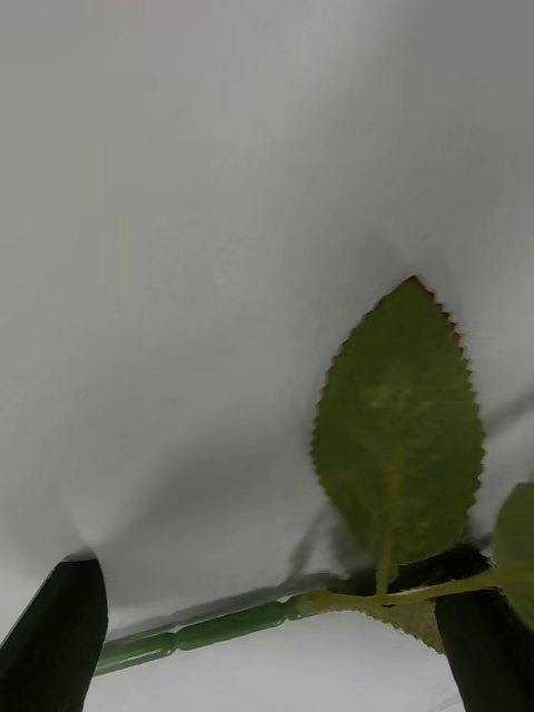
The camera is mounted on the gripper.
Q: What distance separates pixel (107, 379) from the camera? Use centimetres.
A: 7.5 centimetres
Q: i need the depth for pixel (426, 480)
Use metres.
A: 0.089 metres
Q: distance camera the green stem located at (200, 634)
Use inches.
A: 4.5 inches
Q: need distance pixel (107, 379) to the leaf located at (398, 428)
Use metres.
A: 0.054 metres
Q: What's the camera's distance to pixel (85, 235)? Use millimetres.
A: 63 millimetres
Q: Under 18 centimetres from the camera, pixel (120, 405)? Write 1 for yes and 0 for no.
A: 1
